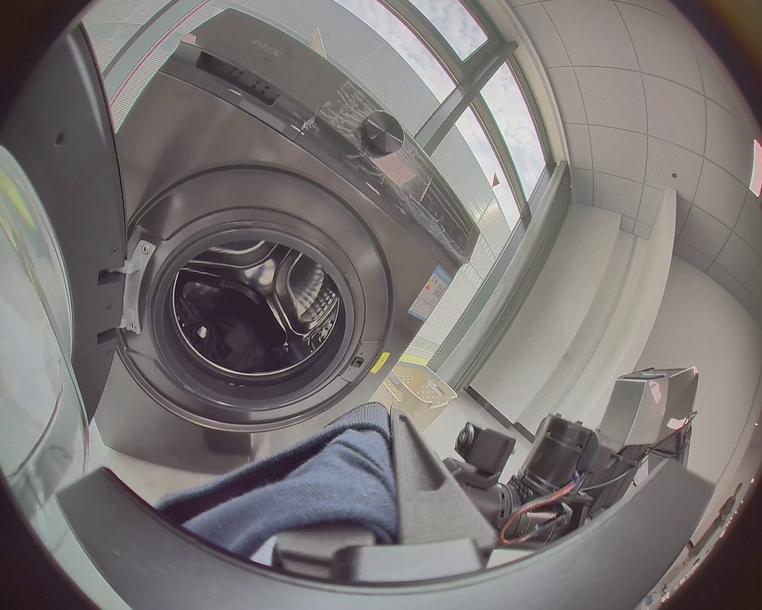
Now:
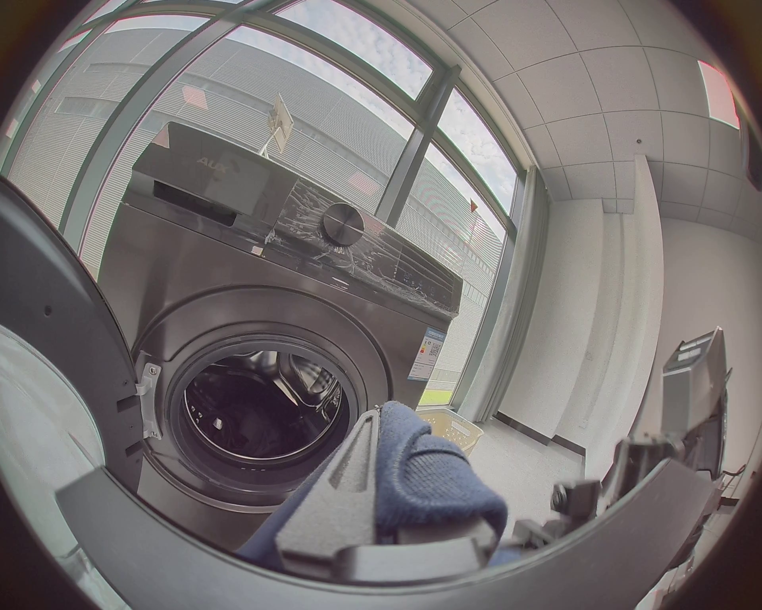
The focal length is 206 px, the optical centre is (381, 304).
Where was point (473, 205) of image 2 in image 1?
[495, 180]
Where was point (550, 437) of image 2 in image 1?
[512, 423]
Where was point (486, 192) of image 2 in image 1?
[512, 172]
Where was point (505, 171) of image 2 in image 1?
[534, 160]
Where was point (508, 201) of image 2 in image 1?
[530, 189]
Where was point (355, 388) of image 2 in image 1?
[355, 306]
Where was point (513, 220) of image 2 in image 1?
[530, 207]
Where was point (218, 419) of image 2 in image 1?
[203, 328]
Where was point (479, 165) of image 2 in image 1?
[511, 142]
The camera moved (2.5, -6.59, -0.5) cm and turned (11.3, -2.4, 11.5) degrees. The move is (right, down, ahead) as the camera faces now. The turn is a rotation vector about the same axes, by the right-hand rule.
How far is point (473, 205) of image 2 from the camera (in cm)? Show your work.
In image 1: (495, 180)
Lens distortion: too large to triangulate
Estimated depth ≈ 157.9 cm
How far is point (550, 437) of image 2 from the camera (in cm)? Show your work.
In image 1: (512, 423)
Lens distortion: too large to triangulate
Estimated depth ≈ 147.2 cm
